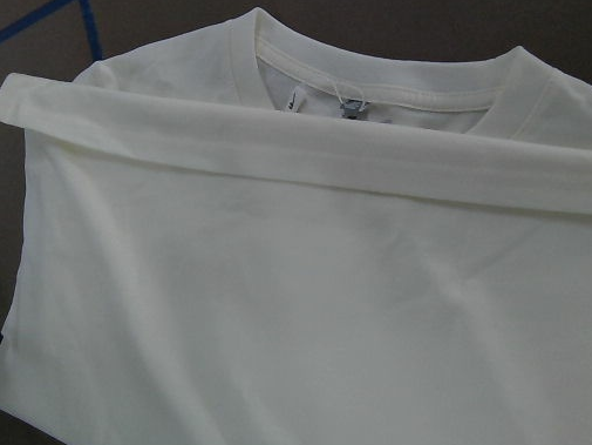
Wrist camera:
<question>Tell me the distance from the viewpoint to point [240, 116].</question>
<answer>0.348m</answer>
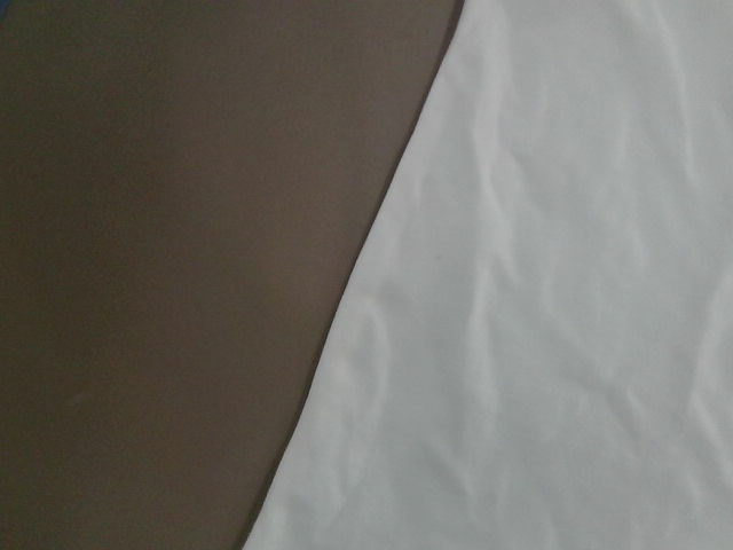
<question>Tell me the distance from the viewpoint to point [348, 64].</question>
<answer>0.190m</answer>
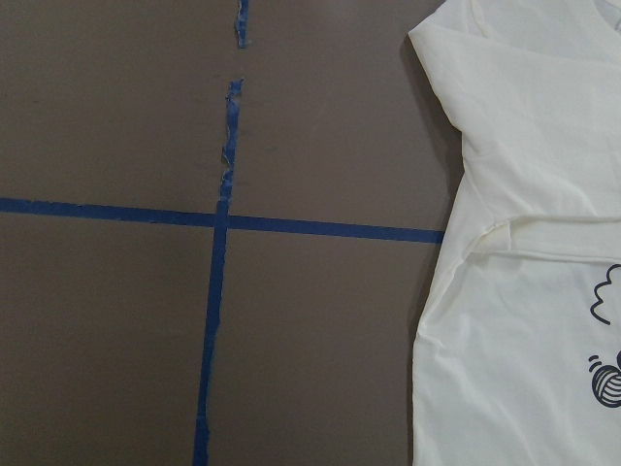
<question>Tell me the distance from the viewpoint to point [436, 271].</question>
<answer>0.340m</answer>
